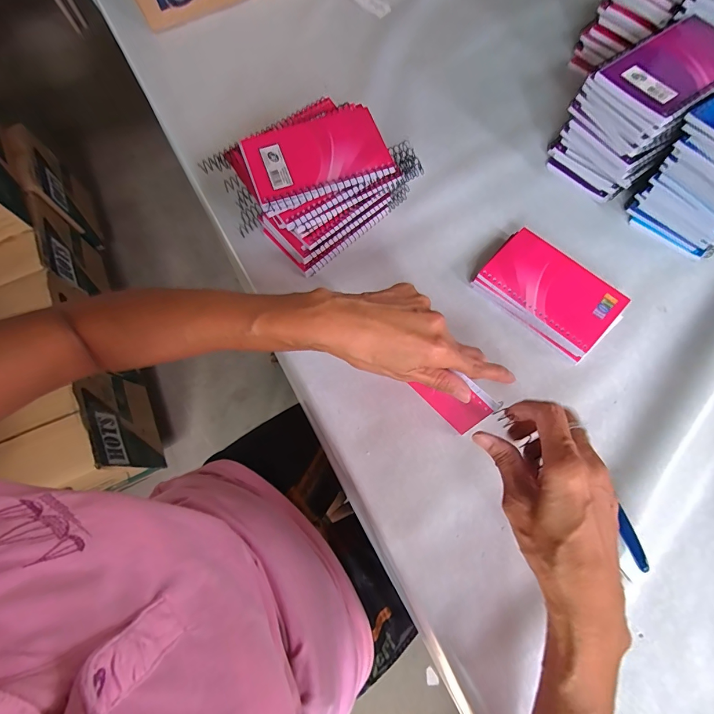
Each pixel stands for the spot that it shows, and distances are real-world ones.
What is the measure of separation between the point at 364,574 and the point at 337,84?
0.655 meters

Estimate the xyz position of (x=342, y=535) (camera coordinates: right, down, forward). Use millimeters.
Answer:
(-20, 246, 507)

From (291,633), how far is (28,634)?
23.1 cm

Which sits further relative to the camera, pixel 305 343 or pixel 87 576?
pixel 305 343

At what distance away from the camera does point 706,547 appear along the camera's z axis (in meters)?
0.316

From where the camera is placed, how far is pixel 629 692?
11.31 inches

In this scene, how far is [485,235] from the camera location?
0.431 m

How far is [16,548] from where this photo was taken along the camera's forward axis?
0.176 meters

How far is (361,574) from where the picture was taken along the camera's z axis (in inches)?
17.54

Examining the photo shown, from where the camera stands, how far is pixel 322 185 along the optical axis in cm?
33.9

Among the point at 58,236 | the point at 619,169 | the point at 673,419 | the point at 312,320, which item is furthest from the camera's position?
the point at 58,236

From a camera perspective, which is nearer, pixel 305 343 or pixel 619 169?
pixel 305 343

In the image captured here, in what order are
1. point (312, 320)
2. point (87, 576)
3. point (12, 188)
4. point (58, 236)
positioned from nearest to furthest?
point (87, 576) → point (312, 320) → point (12, 188) → point (58, 236)

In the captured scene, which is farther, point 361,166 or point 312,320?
point 361,166

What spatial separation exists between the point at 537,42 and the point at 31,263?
4.350ft

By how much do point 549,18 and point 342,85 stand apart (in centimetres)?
33.7

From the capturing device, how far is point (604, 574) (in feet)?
0.678

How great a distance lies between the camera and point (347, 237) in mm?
428

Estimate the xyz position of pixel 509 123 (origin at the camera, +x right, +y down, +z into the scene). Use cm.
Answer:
(20.1, -30.7, 48.4)

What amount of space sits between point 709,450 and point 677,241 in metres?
0.231

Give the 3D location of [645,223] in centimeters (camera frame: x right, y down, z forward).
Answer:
(33.2, -15.3, 42.4)

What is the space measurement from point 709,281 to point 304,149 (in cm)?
44.6

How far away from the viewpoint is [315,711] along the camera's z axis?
1.047 ft
